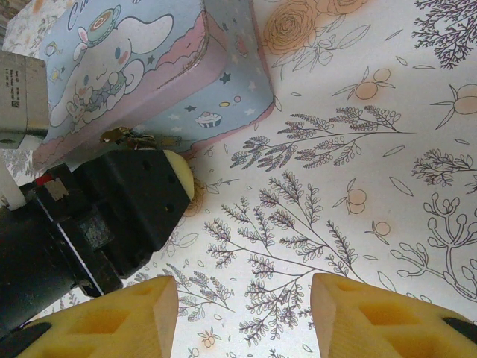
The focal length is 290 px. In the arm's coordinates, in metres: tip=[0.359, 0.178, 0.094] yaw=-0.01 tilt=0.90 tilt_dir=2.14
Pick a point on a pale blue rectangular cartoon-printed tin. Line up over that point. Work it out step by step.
Pale blue rectangular cartoon-printed tin: pixel (171, 70)
Where the gripper would land: (326, 276)
Gap right in the picture ≈ -0.042 m
Gap up in the picture ≈ 0.101 m
Picture right, in the arm's axes = (cos(yaw), sin(yaw)) = (cos(-0.01), sin(-0.01)) = (1.000, -0.010)
Picture up, in the arm's axes = (-sin(yaw), cos(yaw)) = (0.010, 1.000)
Move = gap right · picture right + gap up · picture up = -0.042 · (1.000, -0.010) + 0.101 · (0.010, 1.000) = (-0.041, 0.101) m
New position = tip + move = (0.359, 0.178) + (-0.041, 0.101) = (0.318, 0.279) m
Distance to move = √((-0.041)² + 0.101²) = 0.109 m
Already lined up (within 0.02 m)? 0.109 ≥ 0.02, so no
